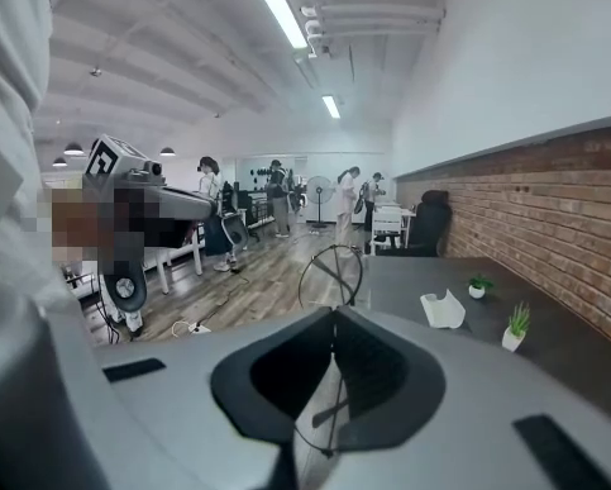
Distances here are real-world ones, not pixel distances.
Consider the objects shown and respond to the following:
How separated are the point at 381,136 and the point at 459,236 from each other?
13.030 feet

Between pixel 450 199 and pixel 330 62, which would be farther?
pixel 330 62

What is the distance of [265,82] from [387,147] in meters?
3.390

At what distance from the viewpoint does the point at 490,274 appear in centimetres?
71.5

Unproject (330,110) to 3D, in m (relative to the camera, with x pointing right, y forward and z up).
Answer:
(0.513, 3.685, 3.060)

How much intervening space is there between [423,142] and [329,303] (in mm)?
2199

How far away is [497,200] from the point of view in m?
0.808

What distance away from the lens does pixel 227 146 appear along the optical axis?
16.855ft

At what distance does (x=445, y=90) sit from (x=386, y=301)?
1828 mm

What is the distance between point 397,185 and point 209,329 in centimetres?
486.4

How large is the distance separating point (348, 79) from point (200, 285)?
3.789 metres

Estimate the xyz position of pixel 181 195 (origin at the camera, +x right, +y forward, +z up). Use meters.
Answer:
(-0.165, 0.229, 0.059)

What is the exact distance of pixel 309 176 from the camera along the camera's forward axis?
494.8cm

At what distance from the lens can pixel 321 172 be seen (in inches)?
190.95

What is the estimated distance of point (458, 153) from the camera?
3.434 ft

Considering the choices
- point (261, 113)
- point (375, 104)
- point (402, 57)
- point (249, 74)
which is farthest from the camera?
point (261, 113)

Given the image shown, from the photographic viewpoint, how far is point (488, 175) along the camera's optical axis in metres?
0.865

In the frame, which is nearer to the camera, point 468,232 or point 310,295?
point 468,232

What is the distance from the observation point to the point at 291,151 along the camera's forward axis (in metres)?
4.818

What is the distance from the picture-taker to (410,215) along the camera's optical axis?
262.6 centimetres

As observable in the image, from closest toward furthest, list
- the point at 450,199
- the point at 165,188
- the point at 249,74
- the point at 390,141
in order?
1. the point at 165,188
2. the point at 450,199
3. the point at 249,74
4. the point at 390,141

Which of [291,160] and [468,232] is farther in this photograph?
[291,160]

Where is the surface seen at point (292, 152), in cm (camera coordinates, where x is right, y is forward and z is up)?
(-39.3, 482.0, 249.1)
